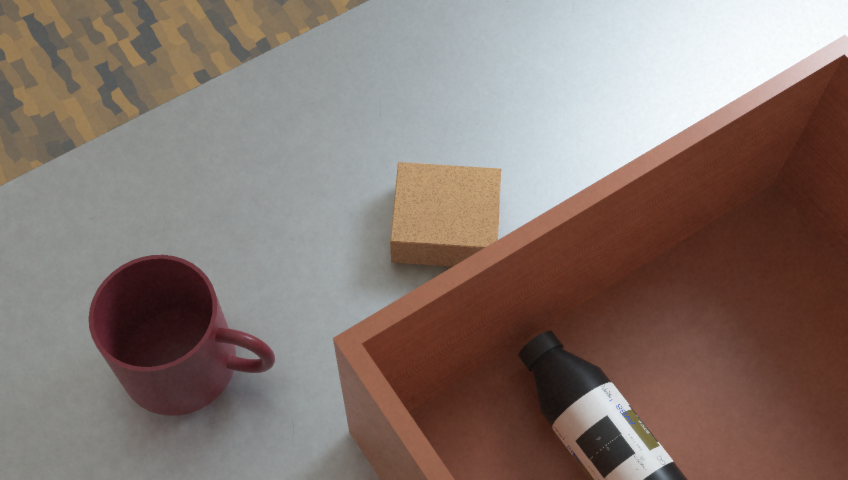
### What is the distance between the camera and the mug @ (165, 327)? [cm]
That's 82.2 cm.

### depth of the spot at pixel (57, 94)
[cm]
Roughly 204.4 cm.

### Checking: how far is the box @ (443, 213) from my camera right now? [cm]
Around 83.3 cm.

